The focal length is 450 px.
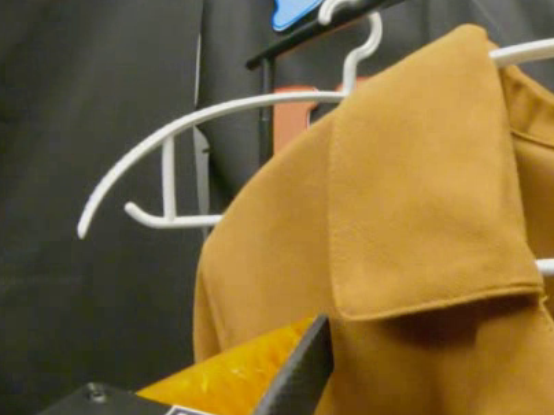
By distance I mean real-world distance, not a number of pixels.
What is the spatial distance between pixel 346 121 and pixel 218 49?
92.2 centimetres

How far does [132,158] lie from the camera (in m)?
0.242

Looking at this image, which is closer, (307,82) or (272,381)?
(272,381)

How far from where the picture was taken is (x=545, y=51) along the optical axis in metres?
0.124

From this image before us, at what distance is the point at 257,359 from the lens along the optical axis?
0.121 m

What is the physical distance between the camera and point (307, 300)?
0.149 m

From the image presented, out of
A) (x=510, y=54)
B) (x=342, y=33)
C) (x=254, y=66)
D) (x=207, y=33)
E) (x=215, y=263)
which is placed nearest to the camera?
(x=510, y=54)

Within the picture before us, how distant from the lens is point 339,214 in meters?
0.132

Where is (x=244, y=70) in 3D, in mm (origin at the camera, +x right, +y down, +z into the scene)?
(-85, -331, 944)

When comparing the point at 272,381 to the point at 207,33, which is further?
the point at 207,33

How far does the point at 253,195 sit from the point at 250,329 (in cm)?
5.7

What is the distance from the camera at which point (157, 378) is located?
0.937 meters

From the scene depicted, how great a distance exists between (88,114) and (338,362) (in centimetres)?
85.2

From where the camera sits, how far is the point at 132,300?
913mm

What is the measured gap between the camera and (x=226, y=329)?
0.171 metres

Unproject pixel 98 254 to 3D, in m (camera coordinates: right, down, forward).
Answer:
(-0.386, 0.123, 0.872)

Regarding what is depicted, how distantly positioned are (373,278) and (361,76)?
745mm
